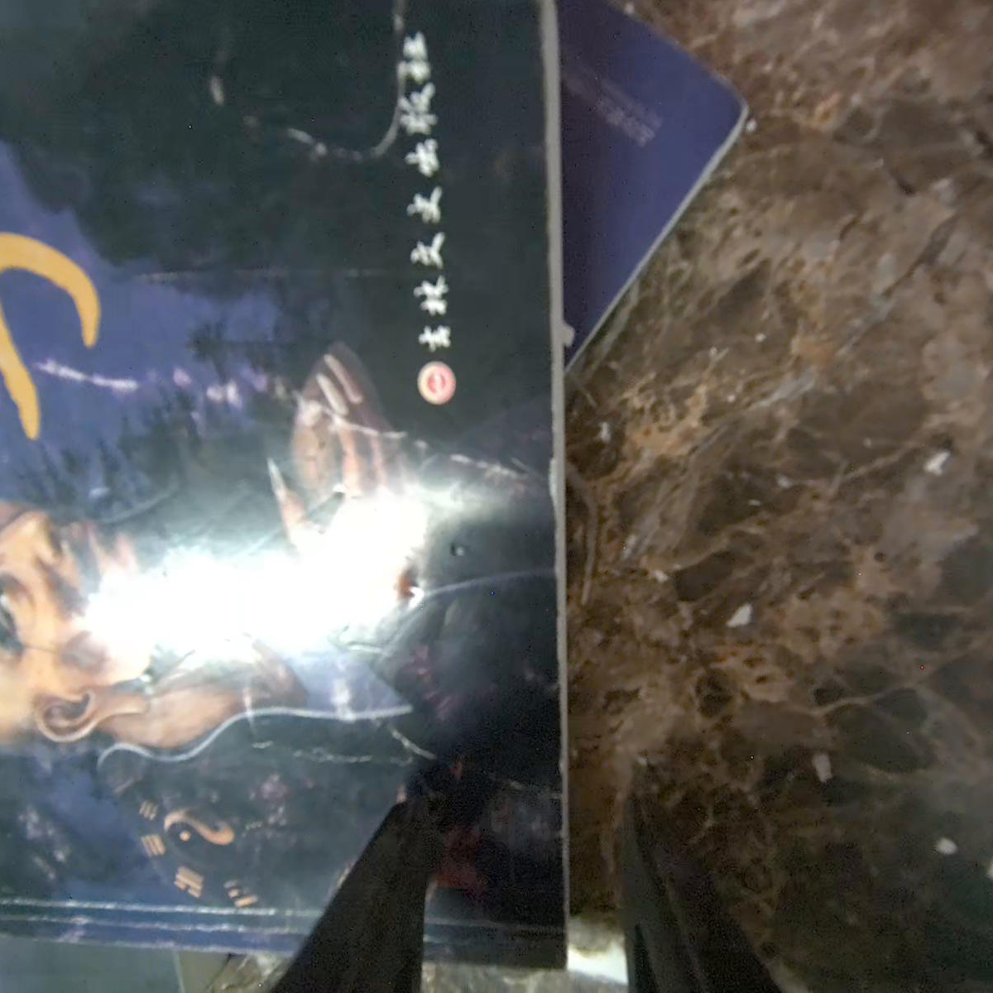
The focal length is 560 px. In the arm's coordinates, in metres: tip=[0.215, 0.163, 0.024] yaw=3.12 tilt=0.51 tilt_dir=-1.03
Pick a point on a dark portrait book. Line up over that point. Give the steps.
Dark portrait book: pixel (122, 515)
Spot straight below the gripper: (516, 831)
Offset right in the image ≈ -0.058 m
Offset up in the image ≈ 0.051 m
Image right, in the arm's axes = (cos(yaw), sin(yaw)) = (cos(3.12), sin(3.12)) = (-1.000, 0.022)
Image up, in the arm's axes = (-sin(yaw), cos(yaw)) = (-0.022, -1.000)
Move = offset right × image right + offset up × image up = -0.058 × (-1.000, 0.022) + 0.051 × (-0.022, -1.000) = (0.057, -0.052) m
New position = tip + move = (0.215, 0.163) + (0.057, -0.052) = (0.272, 0.111) m
Length of the move = √(0.057² + (-0.052)²) = 0.077 m
Lined up before the move (within 0.02 m)? 0.077 ≥ 0.02, so no
